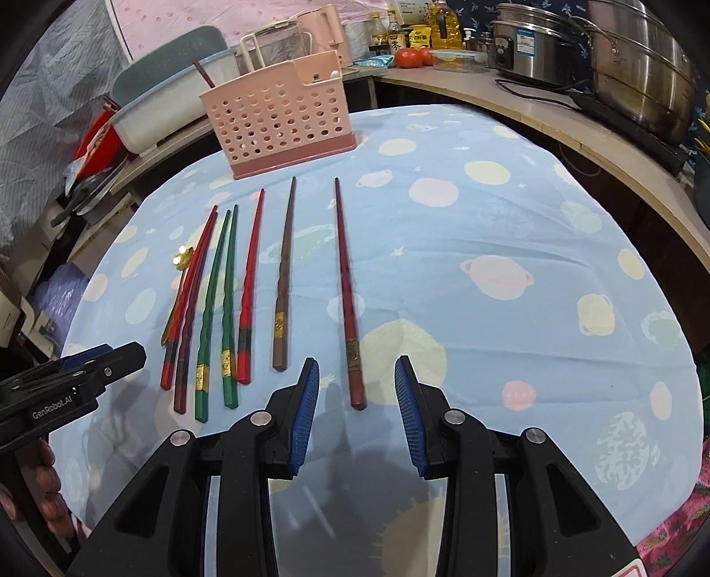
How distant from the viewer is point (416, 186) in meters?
0.249

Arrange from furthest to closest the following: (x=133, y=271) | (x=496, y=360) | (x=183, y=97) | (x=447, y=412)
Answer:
(x=183, y=97) > (x=133, y=271) > (x=496, y=360) > (x=447, y=412)

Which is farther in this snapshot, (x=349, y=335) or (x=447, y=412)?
(x=349, y=335)

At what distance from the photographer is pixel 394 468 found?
0.114 metres

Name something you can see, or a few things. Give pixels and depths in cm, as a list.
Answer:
- tabletop [510, 231]: 19.4 cm
- maroon chopstick [346, 284]: 18.7 cm

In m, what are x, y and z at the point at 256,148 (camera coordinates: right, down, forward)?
(-0.136, -0.202, 0.315)

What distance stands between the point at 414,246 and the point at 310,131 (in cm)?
23.1

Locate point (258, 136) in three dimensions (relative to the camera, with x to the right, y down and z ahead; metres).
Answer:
(-0.130, -0.214, 0.301)

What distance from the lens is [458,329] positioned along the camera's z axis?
15.3cm

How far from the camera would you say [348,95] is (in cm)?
63.0

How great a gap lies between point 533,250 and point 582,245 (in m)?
0.058

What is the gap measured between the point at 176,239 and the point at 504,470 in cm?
36.8

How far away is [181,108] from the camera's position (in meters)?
0.486

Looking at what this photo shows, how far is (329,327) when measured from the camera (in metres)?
0.170

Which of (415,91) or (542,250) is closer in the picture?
(542,250)

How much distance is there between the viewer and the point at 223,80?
490 millimetres

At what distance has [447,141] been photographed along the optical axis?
308 millimetres

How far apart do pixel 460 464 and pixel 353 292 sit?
13.7 cm
